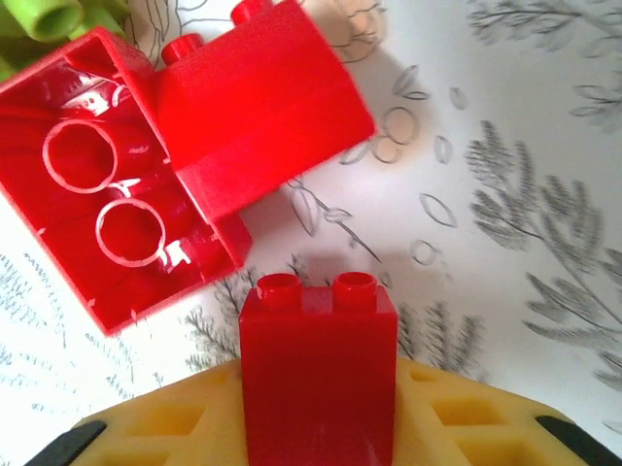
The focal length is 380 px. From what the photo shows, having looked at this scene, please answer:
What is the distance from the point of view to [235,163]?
0.060 m

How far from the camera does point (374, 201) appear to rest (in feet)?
0.307

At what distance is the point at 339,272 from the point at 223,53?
57 millimetres

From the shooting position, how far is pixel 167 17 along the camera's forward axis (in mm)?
82

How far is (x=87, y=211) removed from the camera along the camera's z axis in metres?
0.078

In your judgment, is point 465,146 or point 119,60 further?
point 465,146

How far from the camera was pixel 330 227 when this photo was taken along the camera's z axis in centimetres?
9.4

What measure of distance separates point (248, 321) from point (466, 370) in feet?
0.221

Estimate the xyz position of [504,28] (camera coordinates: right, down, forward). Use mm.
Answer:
(44, -47, 86)

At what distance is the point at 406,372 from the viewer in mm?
82

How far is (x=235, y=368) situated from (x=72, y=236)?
1.71 inches

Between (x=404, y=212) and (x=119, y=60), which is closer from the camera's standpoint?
(x=119, y=60)

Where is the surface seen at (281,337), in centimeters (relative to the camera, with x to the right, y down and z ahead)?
(-0.6, 2.1, 7.5)

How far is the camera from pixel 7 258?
0.092 metres

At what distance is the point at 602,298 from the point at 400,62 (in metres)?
0.083

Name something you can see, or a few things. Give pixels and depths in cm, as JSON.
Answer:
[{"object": "sloped red lego", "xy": [262, 107], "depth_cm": 6.1}, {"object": "tall red lego", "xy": [319, 358], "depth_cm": 7.6}, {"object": "hollow red lego", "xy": [117, 222], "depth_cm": 7.3}, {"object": "lime lego", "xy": [44, 15], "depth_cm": 6.2}]

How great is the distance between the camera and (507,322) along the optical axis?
10.3 centimetres
